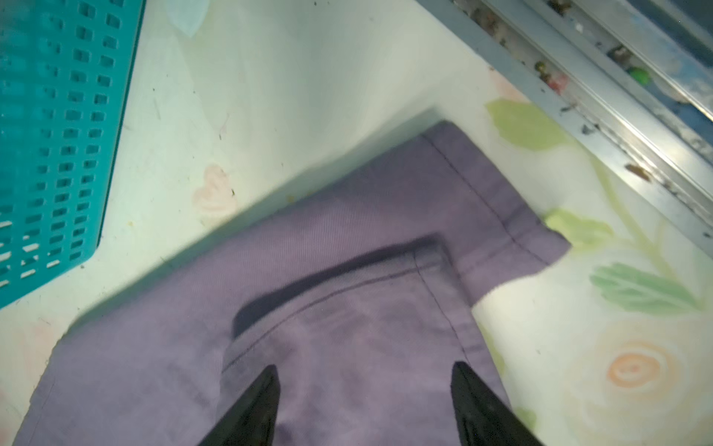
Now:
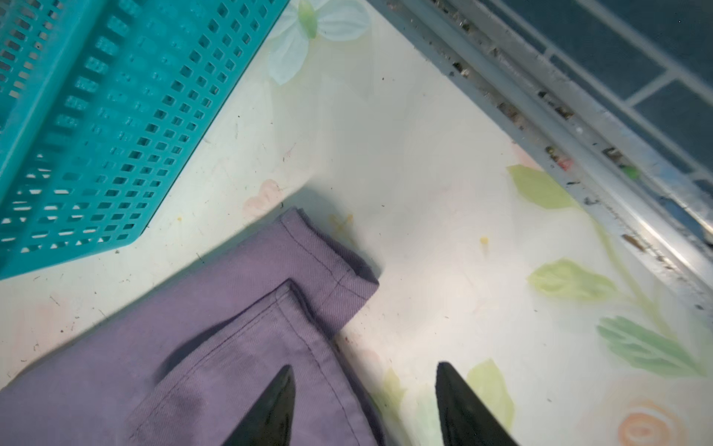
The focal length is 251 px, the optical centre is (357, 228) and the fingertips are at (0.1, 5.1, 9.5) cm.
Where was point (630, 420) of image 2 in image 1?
[620, 361]
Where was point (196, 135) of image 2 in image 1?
[111, 125]
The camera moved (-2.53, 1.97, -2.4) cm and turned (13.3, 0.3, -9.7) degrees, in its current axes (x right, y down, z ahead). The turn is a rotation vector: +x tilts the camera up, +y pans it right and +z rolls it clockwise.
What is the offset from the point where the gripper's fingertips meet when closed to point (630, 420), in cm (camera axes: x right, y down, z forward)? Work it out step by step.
In image 1: (620, 361)
Lens distortion: small
Without the rotation = (620, 361) rotated by (-13.3, -0.3, 9.7) degrees = (633, 502)
Parallax in y = 502 − 420 = 82 px
Pixels from centre = 502 − 228 = 274 px
Depth = (focal length × move down − pixels from centre × move ahead) / parallax = (251 × 1.97 − 274 × (-2.4)) / 82 = (494.47 − (-657.6)) / 82 = 1152.07 / 82 = 14.0 cm
Right of the camera ≈ 15.3 cm
Down from the camera ≈ 10.1 cm
Offset = (right, down, depth) − fingertips = (15.3, 10.1, 14.0) − (0.1, 5.1, 9.5) = (15.2, 5.0, 4.5) cm
Between the fingers? no
